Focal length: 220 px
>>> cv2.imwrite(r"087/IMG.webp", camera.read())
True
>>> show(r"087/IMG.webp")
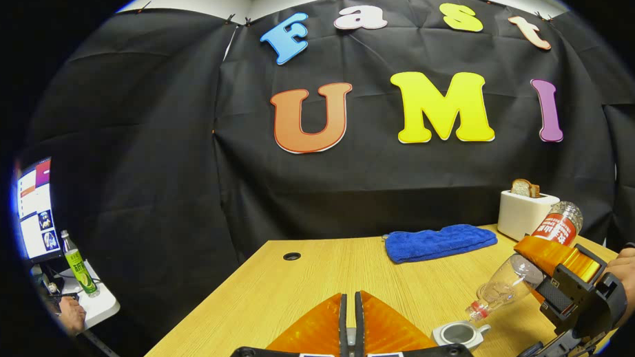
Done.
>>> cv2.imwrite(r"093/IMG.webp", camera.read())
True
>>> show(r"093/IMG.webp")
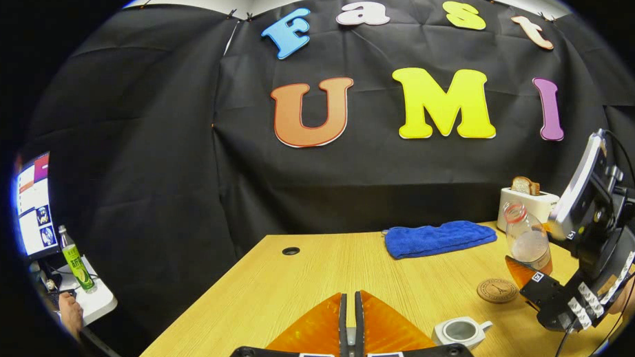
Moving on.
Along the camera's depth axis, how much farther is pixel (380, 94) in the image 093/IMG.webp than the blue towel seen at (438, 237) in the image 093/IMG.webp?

around 14.7 cm

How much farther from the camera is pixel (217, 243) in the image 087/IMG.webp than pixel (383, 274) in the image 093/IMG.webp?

33.4 cm

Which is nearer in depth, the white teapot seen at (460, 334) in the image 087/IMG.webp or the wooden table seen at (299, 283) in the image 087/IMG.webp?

the white teapot

